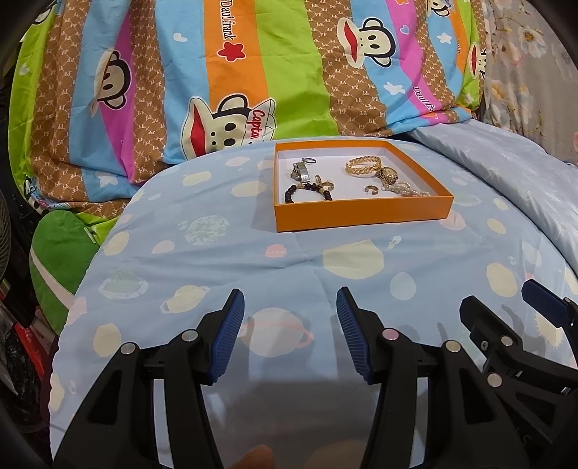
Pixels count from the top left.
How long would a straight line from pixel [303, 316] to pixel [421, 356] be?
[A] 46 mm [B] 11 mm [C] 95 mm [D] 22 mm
C
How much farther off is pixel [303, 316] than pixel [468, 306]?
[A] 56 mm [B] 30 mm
A
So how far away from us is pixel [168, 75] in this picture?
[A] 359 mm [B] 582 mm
A
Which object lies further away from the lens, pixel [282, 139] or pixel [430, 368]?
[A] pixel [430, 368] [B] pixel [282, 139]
B
